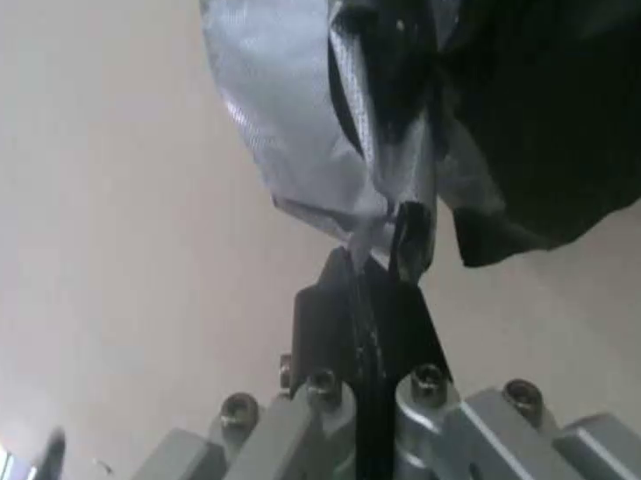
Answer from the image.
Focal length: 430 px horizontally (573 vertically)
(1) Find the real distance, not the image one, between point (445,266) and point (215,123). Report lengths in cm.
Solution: As the crow flies, point (445,266) to point (215,123) is 26.2 centimeters.
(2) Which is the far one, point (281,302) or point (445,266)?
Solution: Of point (281,302) and point (445,266), the one with the larger depth is point (281,302).
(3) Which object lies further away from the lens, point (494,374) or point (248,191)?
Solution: Measured from the camera, the farther of point (494,374) and point (248,191) is point (494,374).
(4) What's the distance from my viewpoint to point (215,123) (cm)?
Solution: The camera sees point (215,123) at a depth of 42.5 centimeters.
